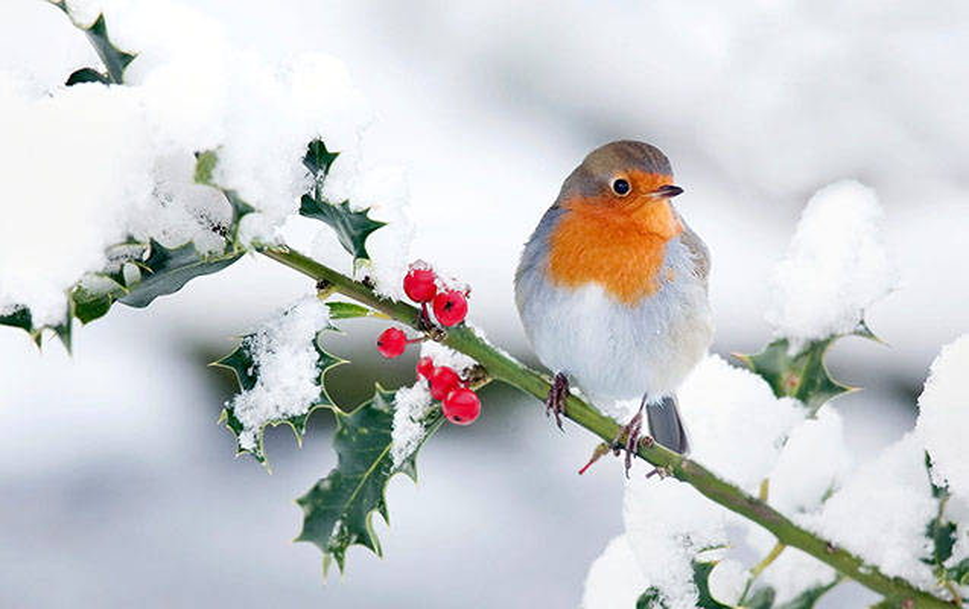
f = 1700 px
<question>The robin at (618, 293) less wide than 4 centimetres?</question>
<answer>no</answer>
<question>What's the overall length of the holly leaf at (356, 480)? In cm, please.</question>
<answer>around 5.3 centimetres</answer>
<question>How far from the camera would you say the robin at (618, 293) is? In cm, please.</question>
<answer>60.2 centimetres, roughly.</answer>
